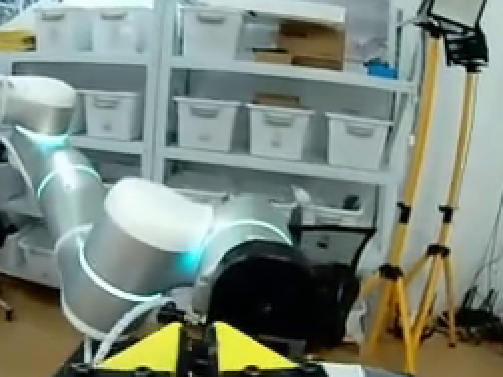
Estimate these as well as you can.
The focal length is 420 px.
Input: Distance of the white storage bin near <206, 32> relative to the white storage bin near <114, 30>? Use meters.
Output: 0.462 meters.
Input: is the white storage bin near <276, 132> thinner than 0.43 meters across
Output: Yes.
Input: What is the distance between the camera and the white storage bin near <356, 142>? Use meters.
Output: 1.748 meters.
